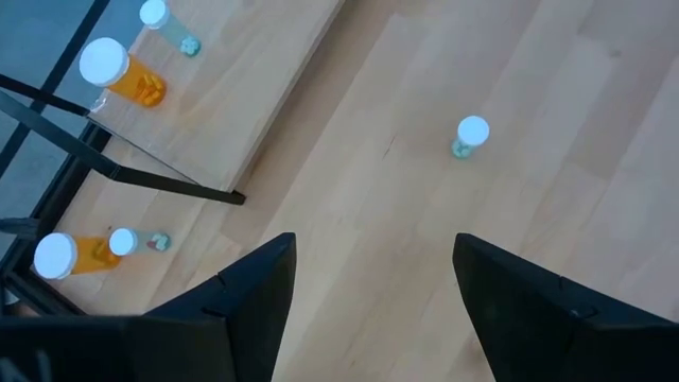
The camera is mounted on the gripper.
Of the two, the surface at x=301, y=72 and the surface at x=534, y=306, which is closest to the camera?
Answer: the surface at x=534, y=306
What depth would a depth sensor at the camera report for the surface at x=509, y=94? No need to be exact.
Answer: about 36 cm
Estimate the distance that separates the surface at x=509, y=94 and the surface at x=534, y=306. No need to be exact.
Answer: about 35 cm
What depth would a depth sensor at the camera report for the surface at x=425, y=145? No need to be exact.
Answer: about 37 cm
